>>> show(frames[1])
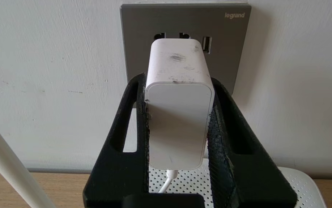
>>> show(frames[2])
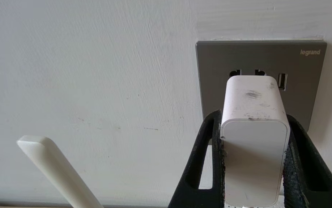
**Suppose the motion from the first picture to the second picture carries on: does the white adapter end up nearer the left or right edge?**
right

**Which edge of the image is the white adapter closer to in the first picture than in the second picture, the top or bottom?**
top

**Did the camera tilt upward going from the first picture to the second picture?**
yes

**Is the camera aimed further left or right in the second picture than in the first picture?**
left

